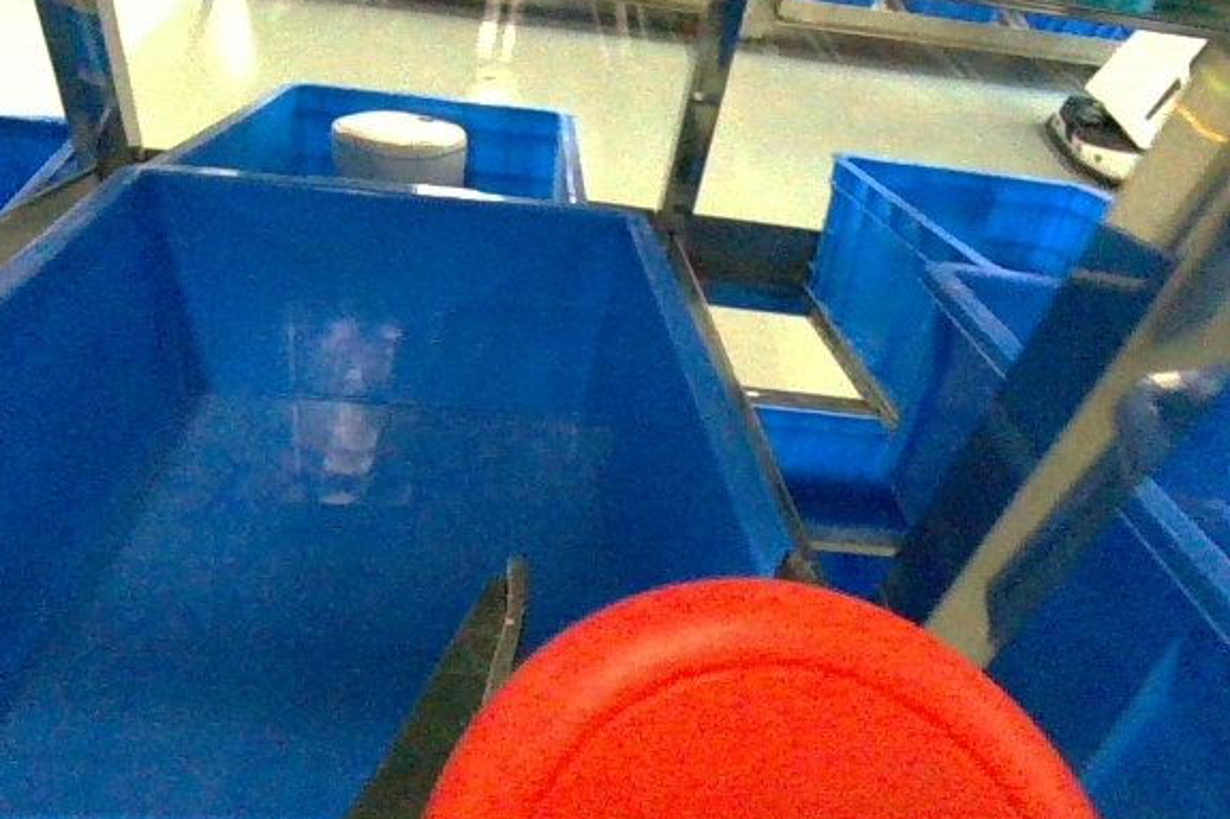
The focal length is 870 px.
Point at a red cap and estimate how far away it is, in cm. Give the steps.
Pixel: (745, 745)
Opposite edges: (460, 745), (1049, 745)
Apparent size = 1049 - 460 = 589 px
Real size ~ 4.8 cm
Depth = focal length * real size / apparent size = 870 * 4.8 / 589 = 7.1 cm
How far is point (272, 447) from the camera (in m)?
0.606
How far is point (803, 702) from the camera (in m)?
0.075
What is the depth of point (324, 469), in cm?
59.6
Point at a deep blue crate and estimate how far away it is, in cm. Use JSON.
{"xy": [520, 150], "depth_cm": 98.7}
